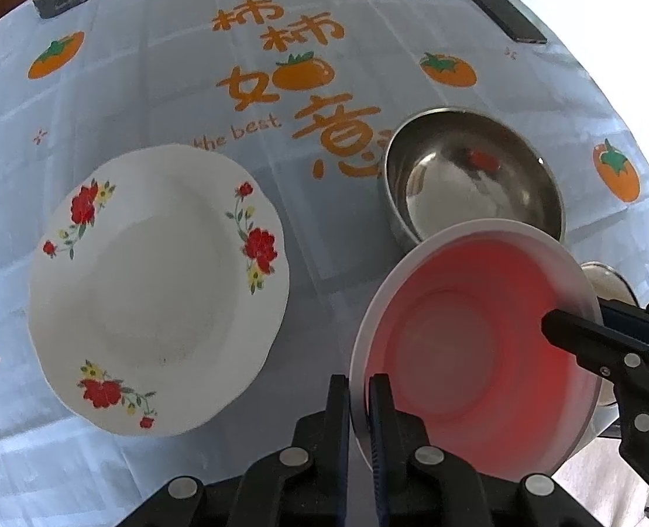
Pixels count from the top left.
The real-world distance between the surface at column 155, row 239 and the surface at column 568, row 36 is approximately 64.7 cm.
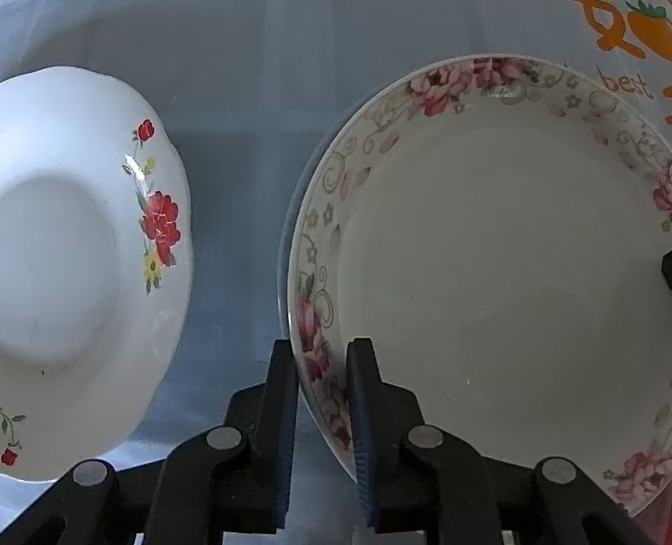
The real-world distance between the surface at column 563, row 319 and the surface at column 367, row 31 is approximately 15.8 cm.
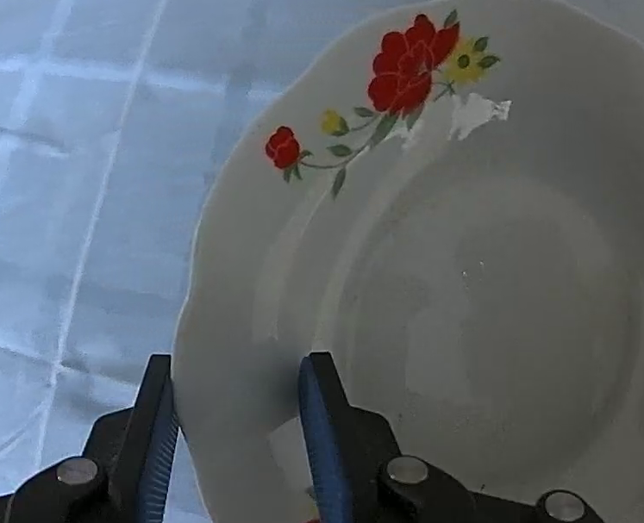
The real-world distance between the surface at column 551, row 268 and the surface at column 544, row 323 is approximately 1.6 cm.
